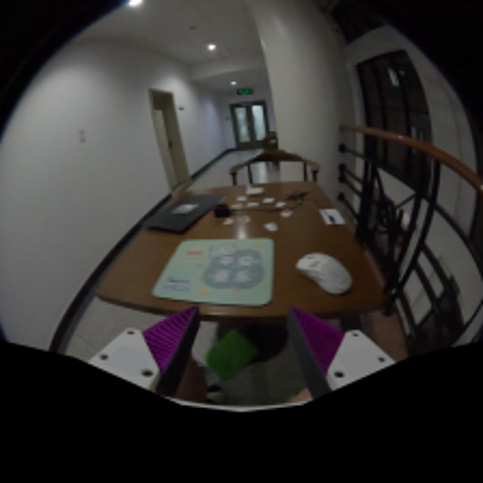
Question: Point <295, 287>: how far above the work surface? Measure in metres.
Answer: 0.000

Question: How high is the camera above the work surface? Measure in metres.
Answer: 0.284

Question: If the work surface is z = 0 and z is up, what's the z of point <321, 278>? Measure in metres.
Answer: 0.021

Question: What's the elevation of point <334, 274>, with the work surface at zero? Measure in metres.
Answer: 0.028

